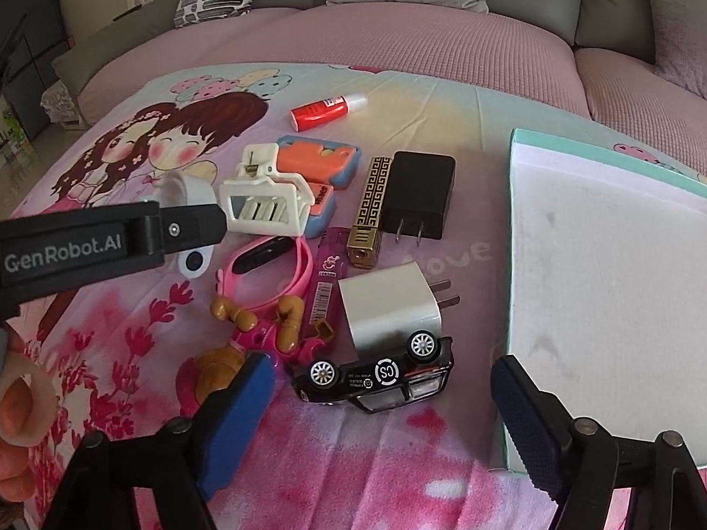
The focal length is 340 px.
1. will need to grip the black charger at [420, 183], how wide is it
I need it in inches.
Around 1.5 inches
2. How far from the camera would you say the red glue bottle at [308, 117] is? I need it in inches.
Around 10.9 inches
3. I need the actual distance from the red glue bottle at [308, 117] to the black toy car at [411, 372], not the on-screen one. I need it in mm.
Around 241 millimeters
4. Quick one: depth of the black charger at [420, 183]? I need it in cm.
Around 20.2 centimeters
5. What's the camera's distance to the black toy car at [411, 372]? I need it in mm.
Around 134 millimeters
